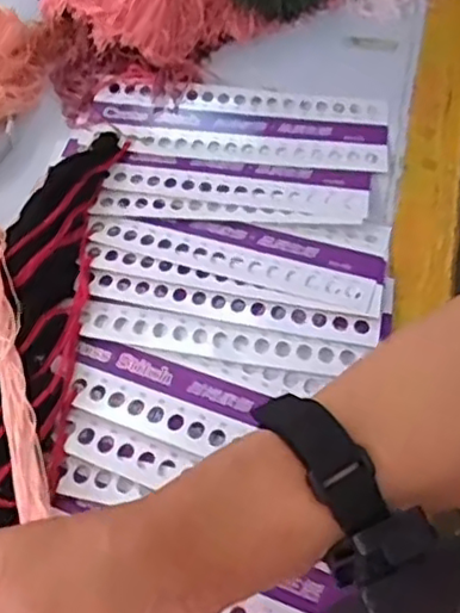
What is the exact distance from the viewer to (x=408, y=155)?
59.0 centimetres

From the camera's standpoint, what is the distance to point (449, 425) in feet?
1.16

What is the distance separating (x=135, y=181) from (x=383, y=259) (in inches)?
7.67

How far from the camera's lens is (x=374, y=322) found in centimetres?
49.2

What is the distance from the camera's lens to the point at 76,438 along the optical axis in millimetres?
446

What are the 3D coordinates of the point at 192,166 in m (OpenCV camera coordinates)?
(-0.030, -0.111, 0.580)

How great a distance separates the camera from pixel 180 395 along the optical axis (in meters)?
0.47

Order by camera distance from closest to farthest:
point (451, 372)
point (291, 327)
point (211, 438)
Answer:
1. point (451, 372)
2. point (211, 438)
3. point (291, 327)

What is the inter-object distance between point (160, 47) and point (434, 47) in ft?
0.82

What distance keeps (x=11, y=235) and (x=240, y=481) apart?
11.62 inches

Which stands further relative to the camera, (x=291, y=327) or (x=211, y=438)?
(x=291, y=327)

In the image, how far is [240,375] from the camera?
475 mm

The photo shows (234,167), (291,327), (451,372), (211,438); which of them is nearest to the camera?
(451,372)

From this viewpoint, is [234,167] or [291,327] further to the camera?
[234,167]

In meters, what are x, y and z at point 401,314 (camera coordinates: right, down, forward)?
(0.112, 0.005, 0.508)

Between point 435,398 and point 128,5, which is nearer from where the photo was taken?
point 435,398

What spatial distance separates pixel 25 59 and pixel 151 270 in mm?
258

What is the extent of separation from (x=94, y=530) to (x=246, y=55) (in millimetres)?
510

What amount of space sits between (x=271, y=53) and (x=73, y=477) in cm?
43.2

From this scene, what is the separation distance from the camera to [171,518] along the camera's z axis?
11.27 inches

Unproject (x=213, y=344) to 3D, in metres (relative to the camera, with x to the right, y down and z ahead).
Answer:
(-0.011, 0.024, 0.490)

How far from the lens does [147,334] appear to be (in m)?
0.49

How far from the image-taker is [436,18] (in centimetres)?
71.1
